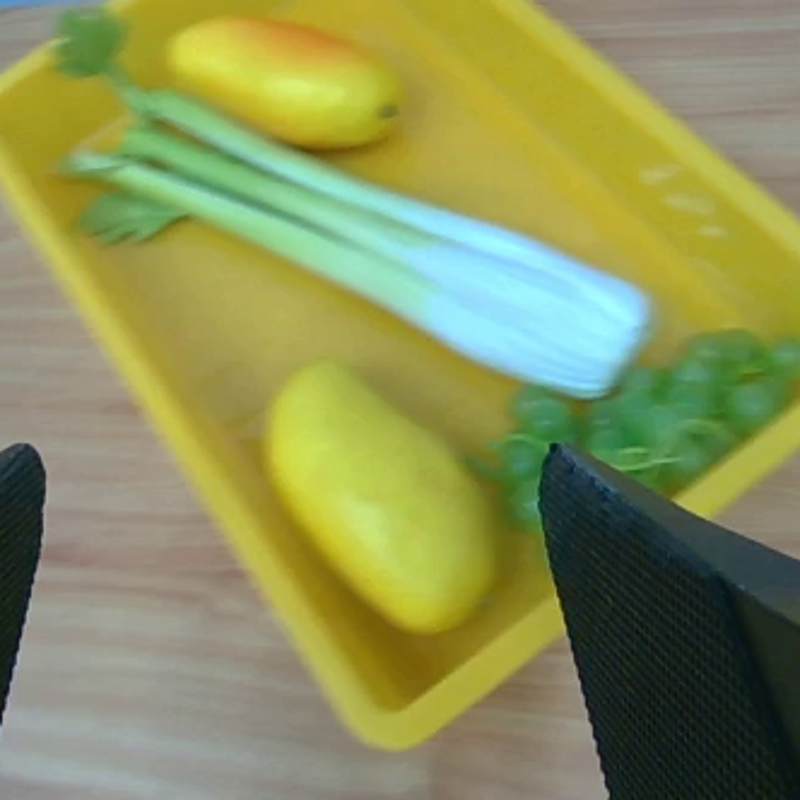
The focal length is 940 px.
what is distance of the yellow tray to the camera
In cm, please. Just the number. 46.2
Would you mind estimating how wide the orange-yellow fruit at pixel 292,80 is in cm? Just the number. 5.4
How much is the distance from the orange-yellow fruit at pixel 292,80 to the yellow tray at pixel 528,136 in cm? Just the number. 12.1
The orange-yellow fruit at pixel 292,80 length in cm? Just the number. 11.7
